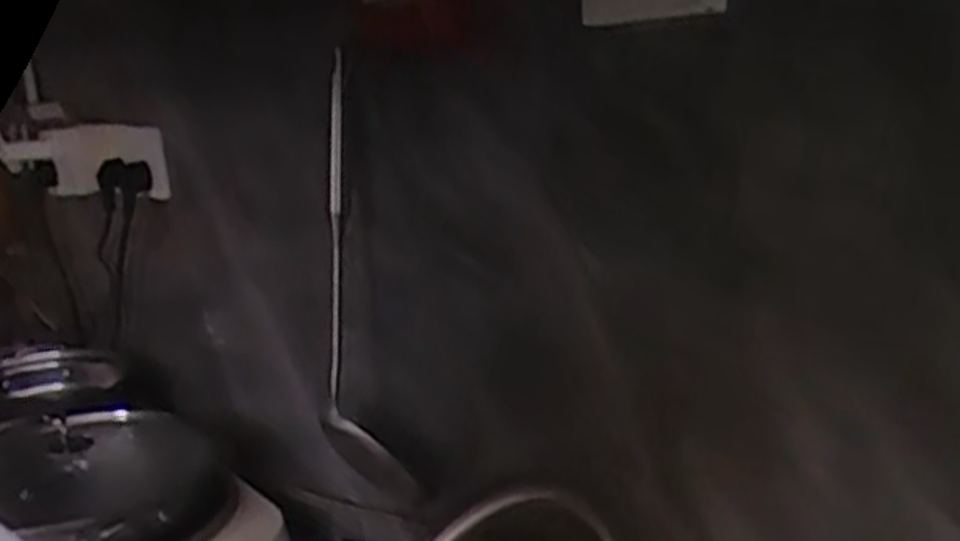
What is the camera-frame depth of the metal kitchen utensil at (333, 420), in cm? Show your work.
Opposite edges: (335, 48), (418, 501)
Actual size across the line of sight ≈ 35.5 cm
Size in the image = √((418 − 335)² + (501 − 48)²) = 461 px
Focal length ≈ 960 px
Distance from the camera = focal length × actual size ÷ size in the image = 960 × 35.5 ÷ 461 = 73.9 cm
